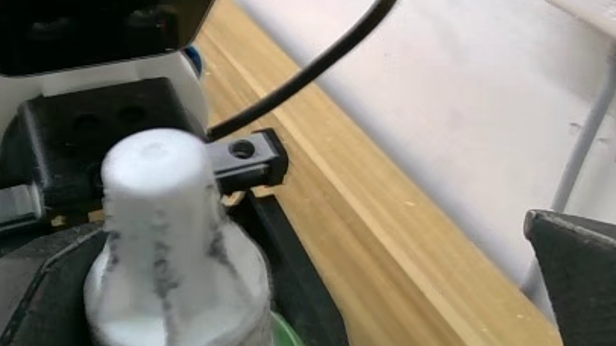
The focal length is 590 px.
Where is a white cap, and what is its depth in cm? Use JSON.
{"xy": [178, 284], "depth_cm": 8.1}
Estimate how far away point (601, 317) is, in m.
0.08
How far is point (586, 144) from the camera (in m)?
0.29
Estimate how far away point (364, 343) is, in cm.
31.7
